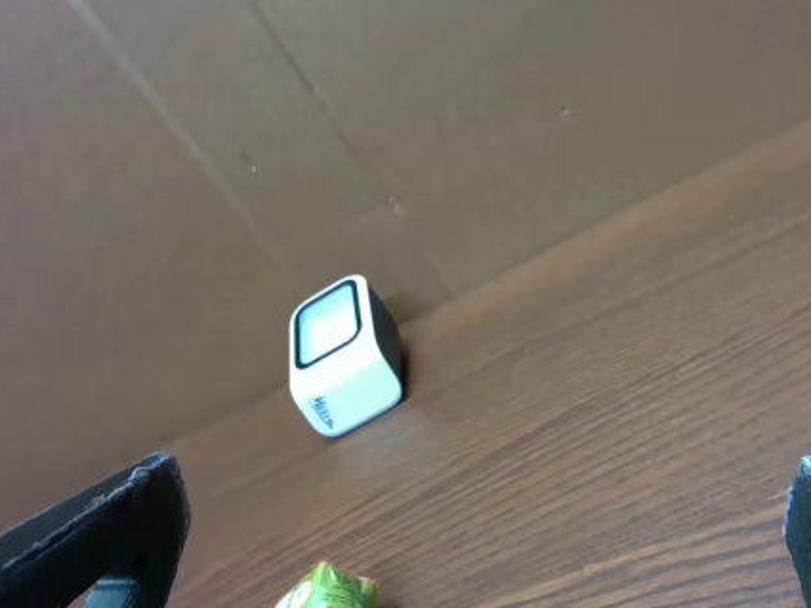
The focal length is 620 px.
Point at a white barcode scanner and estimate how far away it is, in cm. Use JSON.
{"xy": [348, 387], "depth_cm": 52.9}
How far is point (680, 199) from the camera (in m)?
0.582
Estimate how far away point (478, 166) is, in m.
0.615
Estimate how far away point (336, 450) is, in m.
0.533
